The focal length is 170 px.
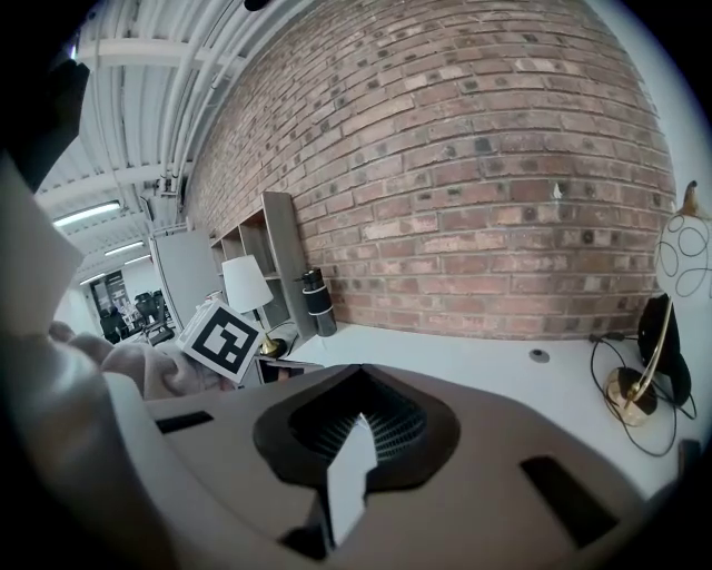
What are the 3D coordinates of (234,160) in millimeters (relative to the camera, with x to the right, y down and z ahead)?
(-810, -794, 790)

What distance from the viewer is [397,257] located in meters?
0.49

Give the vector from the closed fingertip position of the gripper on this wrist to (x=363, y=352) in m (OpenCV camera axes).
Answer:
(0.017, 0.161, 0.403)

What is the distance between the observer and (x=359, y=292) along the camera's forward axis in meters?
0.61

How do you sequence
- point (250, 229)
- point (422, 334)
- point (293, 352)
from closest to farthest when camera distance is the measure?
point (422, 334) < point (293, 352) < point (250, 229)

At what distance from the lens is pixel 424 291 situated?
0.48 metres

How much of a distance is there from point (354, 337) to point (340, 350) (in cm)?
7.2

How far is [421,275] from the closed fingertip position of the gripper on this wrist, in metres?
0.41

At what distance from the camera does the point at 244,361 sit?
0.464ft

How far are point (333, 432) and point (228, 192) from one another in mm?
1442

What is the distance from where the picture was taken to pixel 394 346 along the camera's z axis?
50.1cm

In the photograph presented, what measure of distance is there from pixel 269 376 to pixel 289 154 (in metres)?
0.77

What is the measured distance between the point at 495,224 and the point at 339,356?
0.57m

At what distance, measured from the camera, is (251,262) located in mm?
511

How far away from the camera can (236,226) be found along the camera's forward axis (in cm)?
67.5

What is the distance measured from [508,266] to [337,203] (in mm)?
535

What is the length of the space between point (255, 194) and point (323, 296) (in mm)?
706

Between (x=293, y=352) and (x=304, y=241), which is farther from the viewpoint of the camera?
(x=304, y=241)

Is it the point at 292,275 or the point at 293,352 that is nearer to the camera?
the point at 293,352

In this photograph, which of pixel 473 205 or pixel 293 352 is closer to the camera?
pixel 473 205

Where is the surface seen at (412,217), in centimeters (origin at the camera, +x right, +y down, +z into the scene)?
(14.1, -18.1, 43.0)

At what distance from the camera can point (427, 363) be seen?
16.07 inches

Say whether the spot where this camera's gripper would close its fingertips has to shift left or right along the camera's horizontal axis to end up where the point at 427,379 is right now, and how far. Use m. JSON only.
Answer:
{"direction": "right", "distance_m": 0.044}

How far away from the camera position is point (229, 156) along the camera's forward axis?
2.649ft

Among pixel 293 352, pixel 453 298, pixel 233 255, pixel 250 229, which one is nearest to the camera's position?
pixel 453 298

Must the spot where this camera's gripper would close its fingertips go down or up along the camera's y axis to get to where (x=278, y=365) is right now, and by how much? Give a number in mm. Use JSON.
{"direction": "down", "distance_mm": 46}

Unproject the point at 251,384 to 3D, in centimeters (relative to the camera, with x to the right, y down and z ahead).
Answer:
(-11.5, 10.7, 14.6)
